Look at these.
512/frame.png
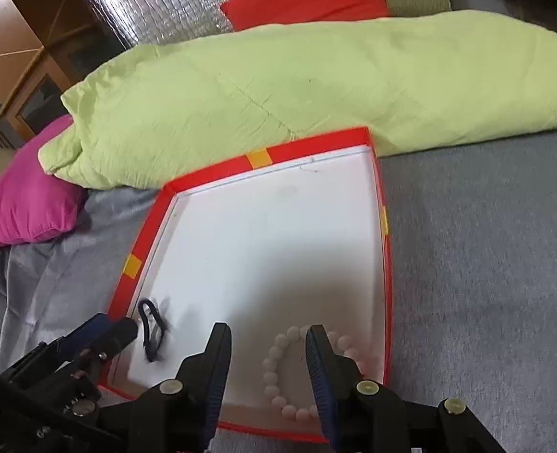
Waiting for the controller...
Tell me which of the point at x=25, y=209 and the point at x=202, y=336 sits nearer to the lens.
point at x=202, y=336

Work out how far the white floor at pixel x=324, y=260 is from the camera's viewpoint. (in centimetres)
22.6

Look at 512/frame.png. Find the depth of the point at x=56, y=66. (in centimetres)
59.5

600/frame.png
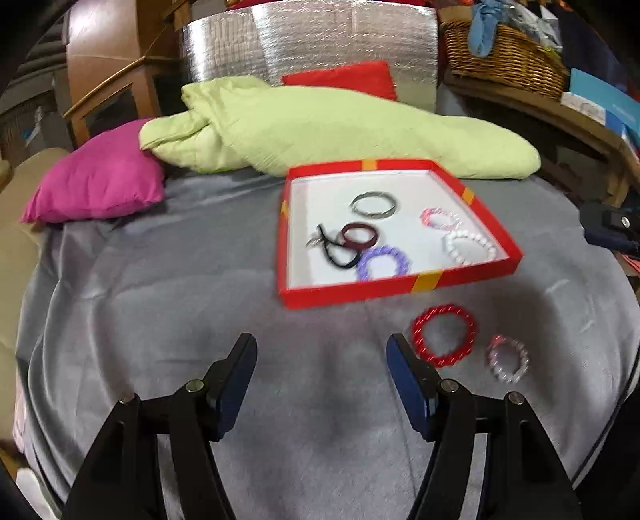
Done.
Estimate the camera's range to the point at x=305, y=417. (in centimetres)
15.7

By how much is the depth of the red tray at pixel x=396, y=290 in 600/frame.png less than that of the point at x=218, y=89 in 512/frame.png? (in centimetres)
6.7

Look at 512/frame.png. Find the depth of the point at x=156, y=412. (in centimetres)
6.1

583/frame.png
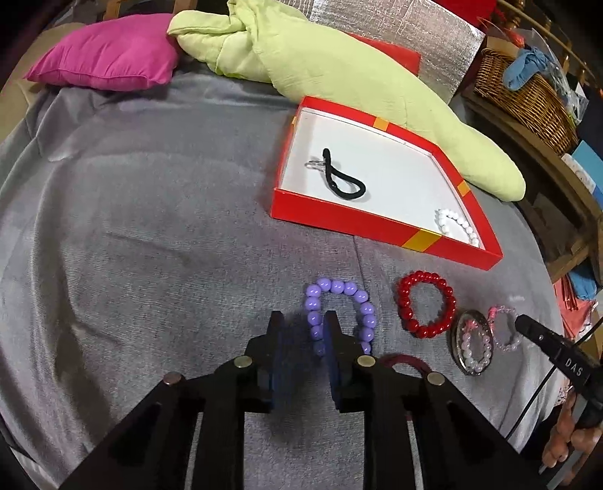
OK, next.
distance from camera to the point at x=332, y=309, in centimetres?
14.8

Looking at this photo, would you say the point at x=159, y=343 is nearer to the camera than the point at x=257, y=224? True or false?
true

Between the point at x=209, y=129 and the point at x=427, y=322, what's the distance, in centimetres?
32.2

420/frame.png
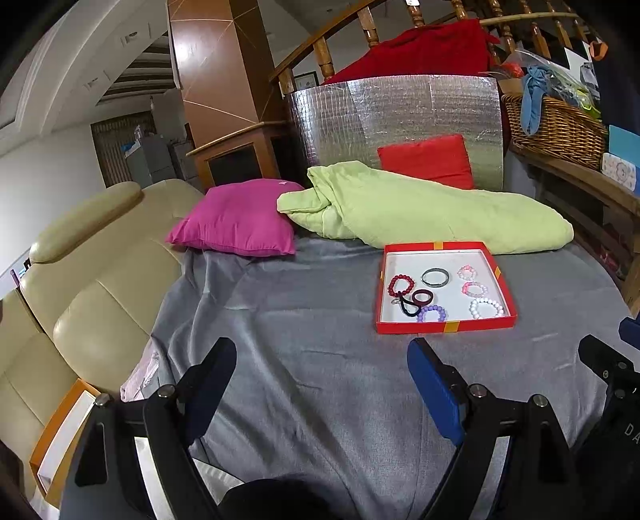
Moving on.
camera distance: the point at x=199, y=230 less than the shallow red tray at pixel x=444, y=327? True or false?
false

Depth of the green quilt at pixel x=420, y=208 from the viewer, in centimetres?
55.1

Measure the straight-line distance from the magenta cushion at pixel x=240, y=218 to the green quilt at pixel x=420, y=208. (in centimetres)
49.7

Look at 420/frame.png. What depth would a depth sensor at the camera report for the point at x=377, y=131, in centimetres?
96.5

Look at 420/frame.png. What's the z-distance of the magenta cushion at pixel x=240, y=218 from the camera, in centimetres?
68.2

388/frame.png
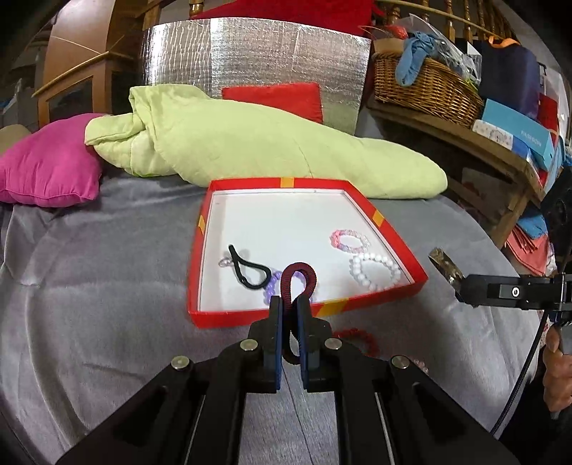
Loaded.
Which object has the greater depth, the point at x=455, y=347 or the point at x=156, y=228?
point at x=156, y=228

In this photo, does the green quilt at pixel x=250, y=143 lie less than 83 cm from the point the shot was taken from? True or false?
true

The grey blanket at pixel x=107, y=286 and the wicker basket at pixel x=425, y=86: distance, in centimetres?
95.7

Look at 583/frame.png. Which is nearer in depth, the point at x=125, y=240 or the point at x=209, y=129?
point at x=125, y=240

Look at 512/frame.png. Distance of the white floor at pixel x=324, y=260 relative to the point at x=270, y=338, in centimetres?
7.2

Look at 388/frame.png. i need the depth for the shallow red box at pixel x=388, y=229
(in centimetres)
30.4

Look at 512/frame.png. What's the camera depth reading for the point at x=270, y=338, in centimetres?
20.1

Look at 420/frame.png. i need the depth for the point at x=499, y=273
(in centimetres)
42.1

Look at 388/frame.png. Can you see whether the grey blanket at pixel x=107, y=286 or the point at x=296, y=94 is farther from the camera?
point at x=296, y=94

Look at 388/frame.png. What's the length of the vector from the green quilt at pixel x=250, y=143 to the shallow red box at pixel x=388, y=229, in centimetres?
26.5

